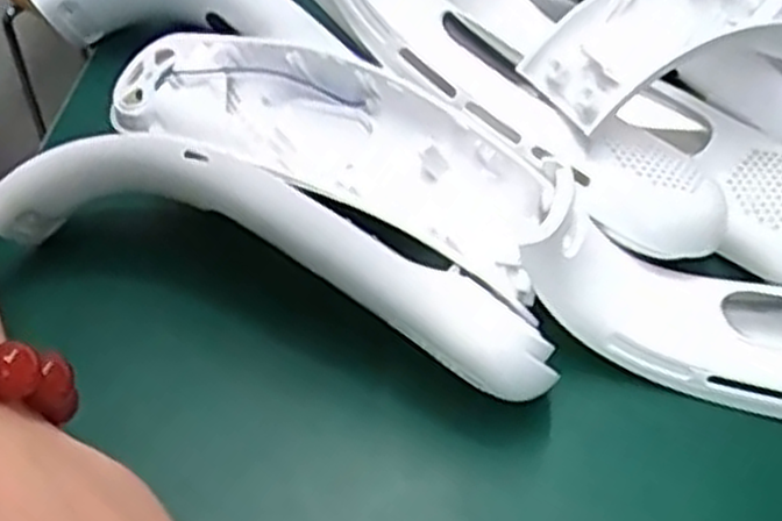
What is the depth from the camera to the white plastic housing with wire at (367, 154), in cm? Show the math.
Opposite edges: (148, 44), (559, 224)
True size parallel to the image plane: about 16.3 cm
Size in the image = sqrt((559 - 148)^2 + (224 - 44)^2) = 449 px
Focal length: about 910 px
Depth = focal length * true size / size in the image = 910 * 16.3 / 449 = 33.0 cm
